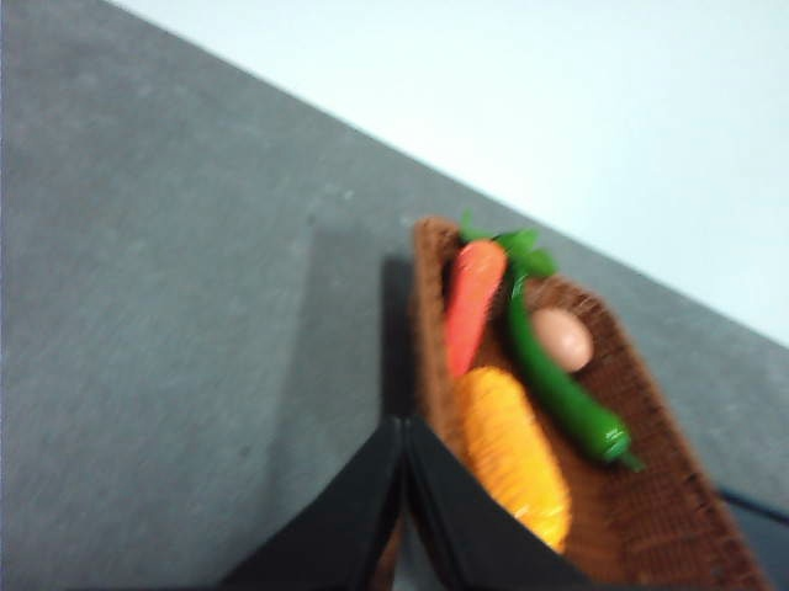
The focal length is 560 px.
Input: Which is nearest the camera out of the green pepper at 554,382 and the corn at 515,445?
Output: the corn
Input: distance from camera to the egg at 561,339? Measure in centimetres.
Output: 43.9 centimetres
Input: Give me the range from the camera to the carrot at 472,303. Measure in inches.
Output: 15.2 inches
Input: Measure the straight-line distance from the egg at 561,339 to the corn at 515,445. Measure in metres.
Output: 0.193 metres
